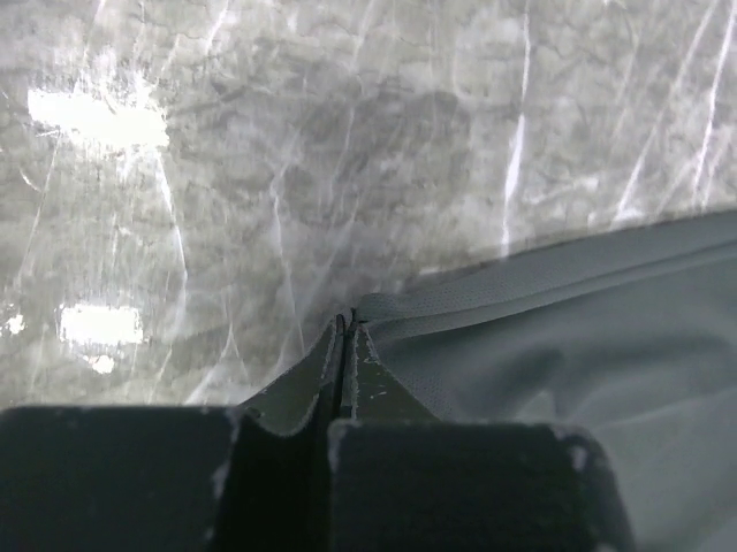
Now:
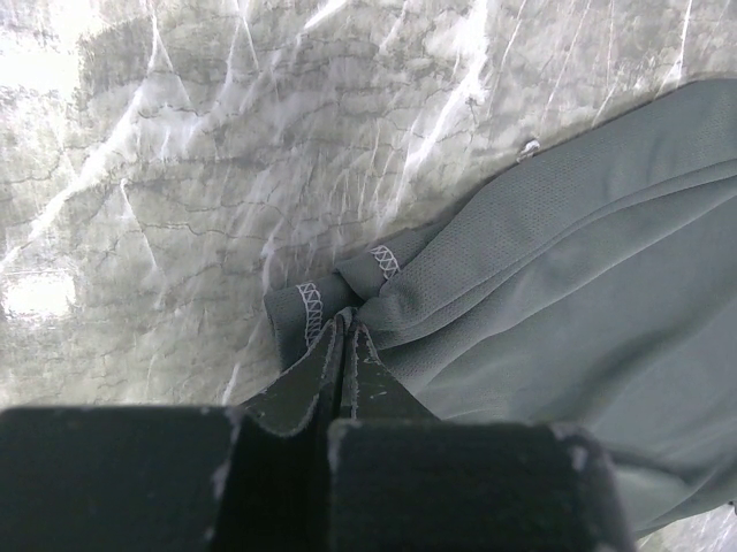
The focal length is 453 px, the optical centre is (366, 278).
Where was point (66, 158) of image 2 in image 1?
hidden
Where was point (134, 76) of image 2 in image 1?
[209, 363]
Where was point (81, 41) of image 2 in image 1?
[175, 343]
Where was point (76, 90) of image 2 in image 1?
[166, 373]
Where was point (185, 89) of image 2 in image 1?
[246, 369]
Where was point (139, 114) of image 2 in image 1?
[208, 387]
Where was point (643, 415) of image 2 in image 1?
out of view
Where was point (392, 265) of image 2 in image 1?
hidden
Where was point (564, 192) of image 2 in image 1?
hidden
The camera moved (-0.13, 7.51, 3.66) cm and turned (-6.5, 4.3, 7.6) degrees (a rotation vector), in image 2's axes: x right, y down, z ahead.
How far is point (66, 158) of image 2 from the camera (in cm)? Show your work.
Match in image 1: hidden, so can't triangulate
Estimated depth ≈ 12.1 cm
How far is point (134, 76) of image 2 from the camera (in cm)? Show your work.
Match in image 1: (209, 363)
Lens distortion: small
Without the rotation = (209, 363) rotated by (6.5, -4.3, -7.6) degrees = (183, 335)
Shift in y = 335 - 76 = 259 px
Pixels from centre = 335 - 278 = 57 px
Depth = (focal length · move down - pixels from centre · move ahead) / shift = (453 · 7.51 - 57 · 3.66) / 259 = (3402.03 - 208.62) / 259 = 3193.41 / 259 = 12.3 cm
